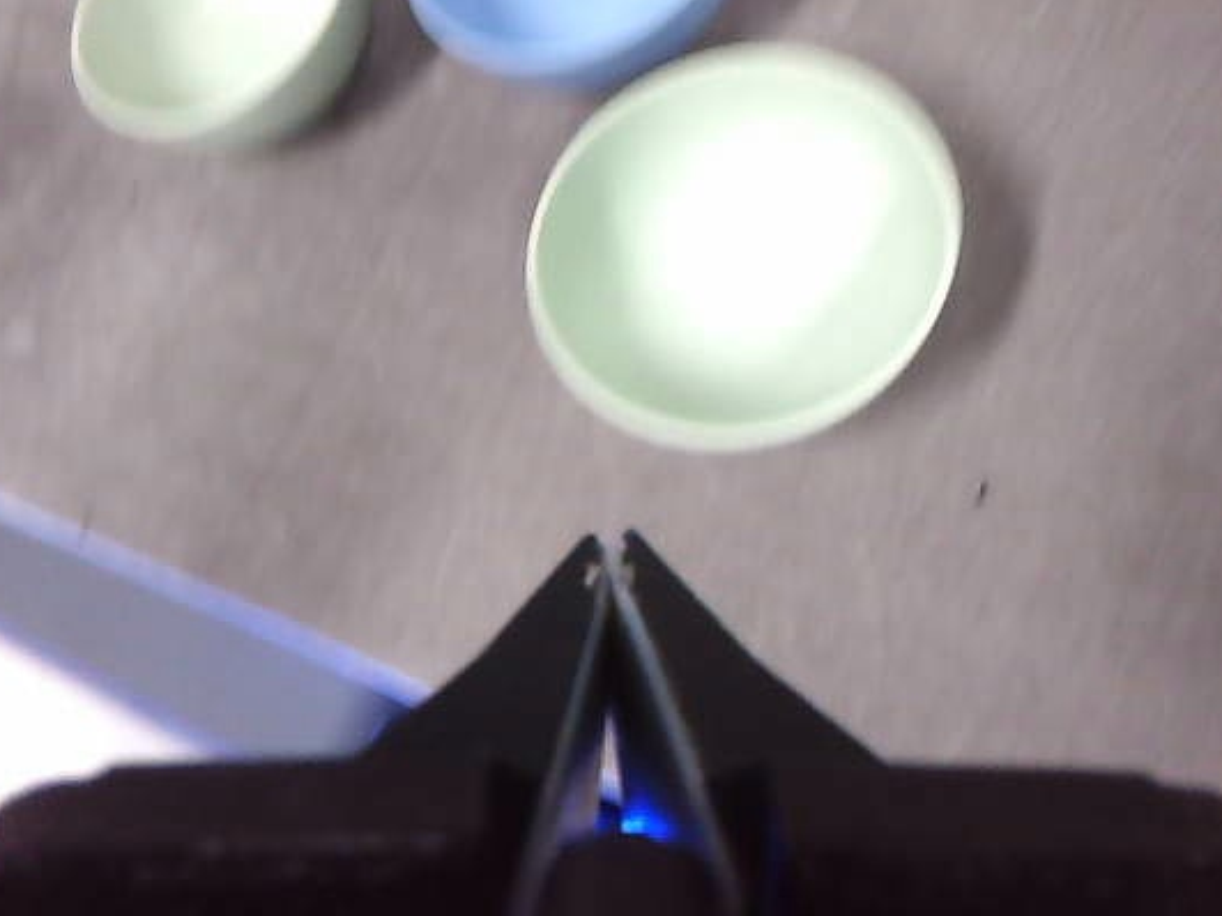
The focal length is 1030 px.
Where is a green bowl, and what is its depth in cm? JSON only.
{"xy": [744, 240], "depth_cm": 38.3}
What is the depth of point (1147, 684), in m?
0.300
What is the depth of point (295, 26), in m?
0.488
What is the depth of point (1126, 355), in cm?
33.2
